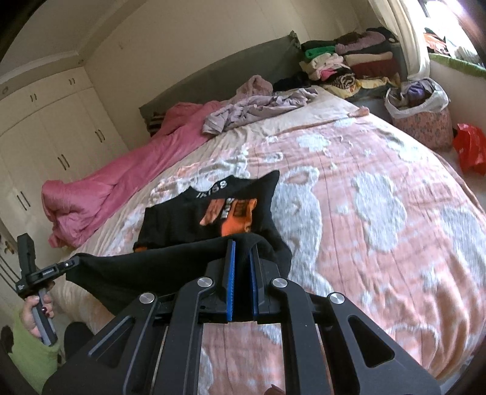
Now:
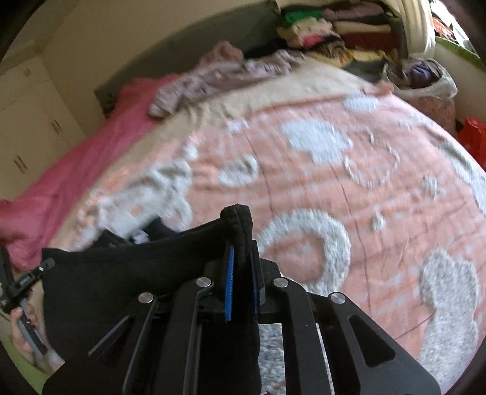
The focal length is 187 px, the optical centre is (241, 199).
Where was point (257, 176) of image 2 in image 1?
[282, 159]
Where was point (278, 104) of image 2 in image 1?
[296, 127]
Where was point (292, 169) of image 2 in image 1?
[299, 154]
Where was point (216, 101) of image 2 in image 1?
[255, 125]
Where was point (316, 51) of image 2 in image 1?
[330, 83]
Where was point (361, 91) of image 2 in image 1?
[347, 115]
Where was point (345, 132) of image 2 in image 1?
[328, 138]
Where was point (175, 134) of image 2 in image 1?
[228, 144]
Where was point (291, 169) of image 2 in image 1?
[298, 154]
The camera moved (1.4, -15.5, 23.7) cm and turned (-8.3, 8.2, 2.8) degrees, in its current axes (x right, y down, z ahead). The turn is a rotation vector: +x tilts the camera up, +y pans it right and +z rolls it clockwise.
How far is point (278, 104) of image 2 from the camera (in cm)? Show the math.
Match in image 1: (296, 127)
Lens distortion: too large to triangulate
Depth ≈ 38.4 cm
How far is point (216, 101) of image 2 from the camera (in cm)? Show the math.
Match in image 1: (255, 125)
Lens distortion: too large to triangulate
Depth ≈ 58.4 cm
